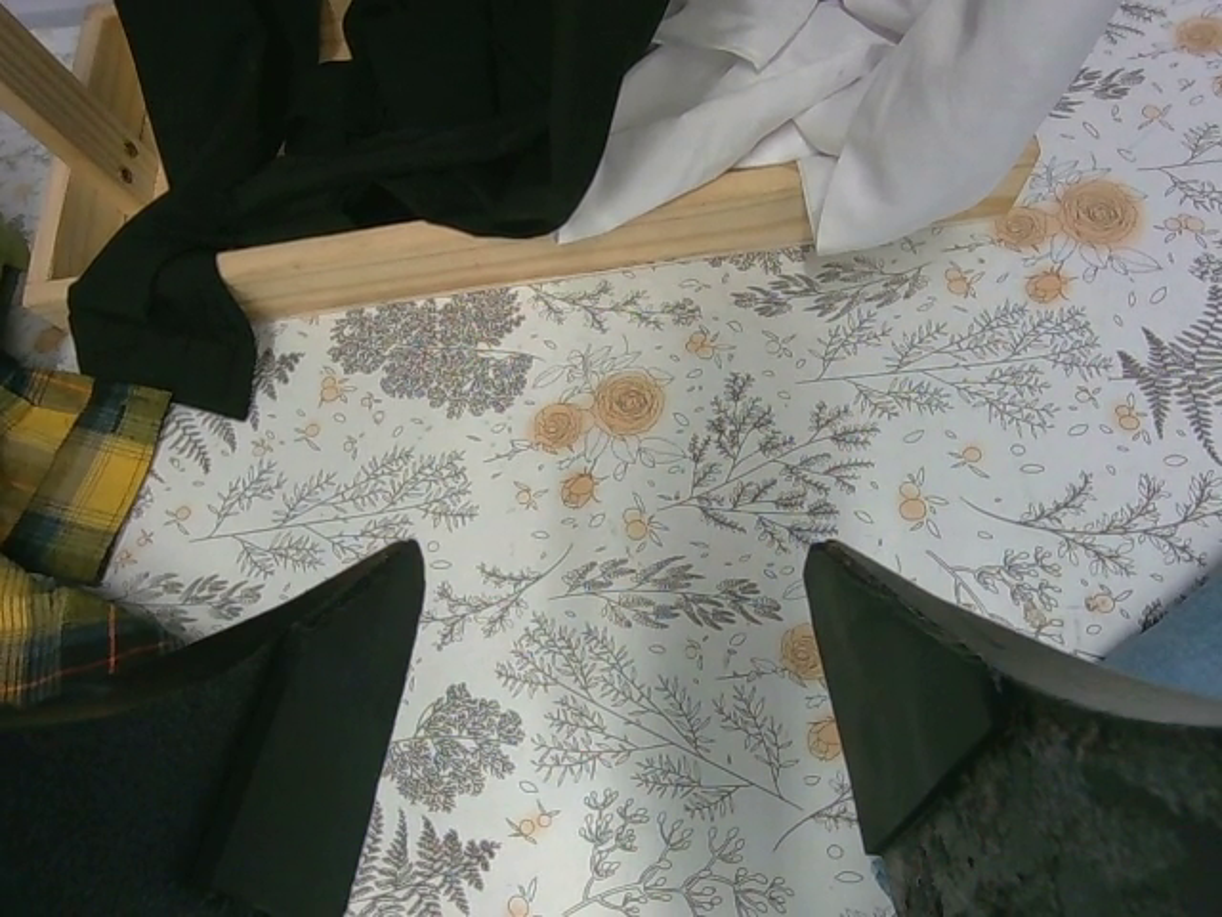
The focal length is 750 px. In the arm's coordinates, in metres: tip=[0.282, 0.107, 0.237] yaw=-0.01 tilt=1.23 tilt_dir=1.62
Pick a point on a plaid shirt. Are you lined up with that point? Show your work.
Plaid shirt: at (79, 438)
Going straight down, the gripper lands at: (690, 665)
Gap right in the image ~ -0.358 m
Gap up in the image ~ 0.132 m
Image right, in the arm's axes = (cos(yaw), sin(yaw)) = (cos(-0.01), sin(-0.01)) = (1.000, -0.010)
Image up, in the arm's axes = (-sin(yaw), cos(yaw)) = (0.010, 1.000)
Move = gap right * image right + gap up * image up = -0.358 * (1.000, -0.010) + 0.132 * (0.010, 1.000) = (-0.357, 0.136) m
Target = tip + move = (0.282, 0.107) + (-0.357, 0.136) = (-0.075, 0.243) m
Length of the move = sqrt((-0.357)**2 + 0.136**2) = 0.382 m
Lined up (within 0.02 m)? 0.382 >= 0.02, so no
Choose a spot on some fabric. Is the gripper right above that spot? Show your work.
Fabric: at (489, 148)
Going straight down, the gripper lands at: (690, 665)
Gap right in the image ~ -0.098 m
Gap up in the image ~ 0.270 m
Image right, in the arm's axes = (cos(yaw), sin(yaw)) = (cos(-0.01), sin(-0.01)) = (1.000, -0.010)
Image up, in the arm's axes = (-sin(yaw), cos(yaw)) = (0.010, 1.000)
Move = gap right * image right + gap up * image up = -0.098 * (1.000, -0.010) + 0.270 * (0.010, 1.000) = (-0.095, 0.271) m
Target = tip + move = (0.282, 0.107) + (-0.095, 0.271) = (0.187, 0.378) m
Length of the move = sqrt((-0.095)**2 + 0.271**2) = 0.287 m
Lined up (within 0.02 m)? 0.287 >= 0.02, so no
